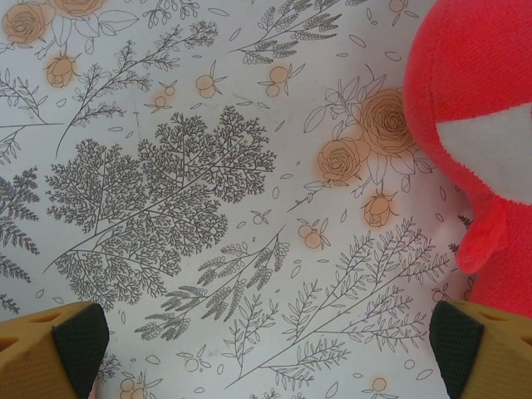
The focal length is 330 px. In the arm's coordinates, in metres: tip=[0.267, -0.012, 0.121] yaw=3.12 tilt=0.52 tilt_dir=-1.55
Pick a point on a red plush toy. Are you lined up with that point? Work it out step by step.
Red plush toy: at (474, 125)
Spot straight below the gripper: (272, 264)
Offset right in the image ≈ 0.083 m
Offset up in the image ≈ 0.066 m
Image right, in the arm's axes = (cos(yaw), sin(yaw)) = (cos(3.12), sin(3.12)) = (-1.000, 0.022)
Image up, in the arm's axes = (-sin(yaw), cos(yaw)) = (-0.022, -1.000)
Move = offset right · image right + offset up · image up = 0.083 · (-1.000, 0.022) + 0.066 · (-0.022, -1.000) = (-0.084, -0.064) m
Goal = tip + move = (0.267, -0.012) + (-0.084, -0.064) = (0.183, -0.076) m
Distance to move = √((-0.084)² + (-0.064)²) = 0.106 m
Lined up (within 0.02 m)? 0.106 ≥ 0.02, so no
